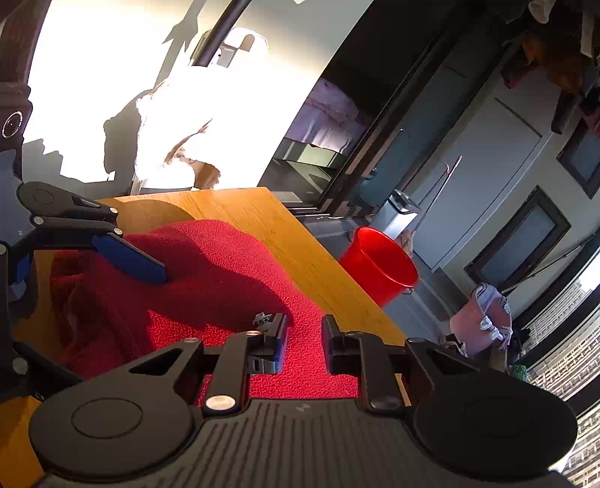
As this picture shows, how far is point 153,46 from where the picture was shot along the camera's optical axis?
394 mm

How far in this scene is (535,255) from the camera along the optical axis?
1713mm

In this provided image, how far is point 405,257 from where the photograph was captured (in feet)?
4.085

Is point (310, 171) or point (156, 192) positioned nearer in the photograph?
point (156, 192)

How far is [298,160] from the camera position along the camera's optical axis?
7.327ft

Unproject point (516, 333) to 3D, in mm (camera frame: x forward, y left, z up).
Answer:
(1608, -1600, -583)

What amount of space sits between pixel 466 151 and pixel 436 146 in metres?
0.270

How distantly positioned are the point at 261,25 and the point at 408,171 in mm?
2041

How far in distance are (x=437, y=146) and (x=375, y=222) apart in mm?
924

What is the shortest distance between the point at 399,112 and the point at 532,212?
4.667 feet

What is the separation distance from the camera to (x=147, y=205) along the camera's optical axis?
0.345 metres

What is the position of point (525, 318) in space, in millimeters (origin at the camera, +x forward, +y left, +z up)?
(1734, -1820, -514)

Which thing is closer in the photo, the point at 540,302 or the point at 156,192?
the point at 156,192

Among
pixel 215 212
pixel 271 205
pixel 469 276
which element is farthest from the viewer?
pixel 469 276

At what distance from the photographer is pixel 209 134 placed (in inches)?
13.77

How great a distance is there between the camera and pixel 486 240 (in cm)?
200.0

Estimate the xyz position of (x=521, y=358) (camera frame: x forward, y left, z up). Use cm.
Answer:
(129.2, -136.8, -65.0)

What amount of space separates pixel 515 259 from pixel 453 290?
62.7 cm

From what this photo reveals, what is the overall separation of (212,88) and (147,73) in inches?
9.90

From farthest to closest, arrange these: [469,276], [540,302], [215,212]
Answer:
[469,276] → [540,302] → [215,212]

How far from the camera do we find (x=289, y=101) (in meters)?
0.756

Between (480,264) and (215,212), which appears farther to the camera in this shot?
(480,264)

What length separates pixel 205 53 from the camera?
0.352 metres
